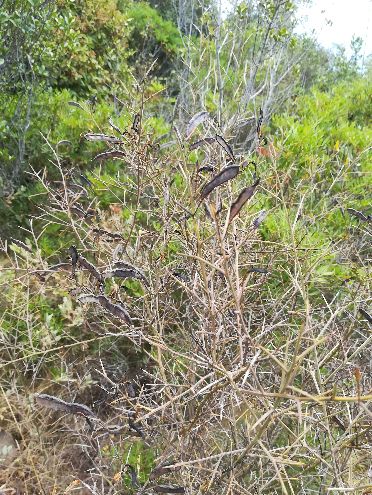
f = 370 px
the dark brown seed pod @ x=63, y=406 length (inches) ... 1.5
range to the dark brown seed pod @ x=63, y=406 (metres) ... 0.214
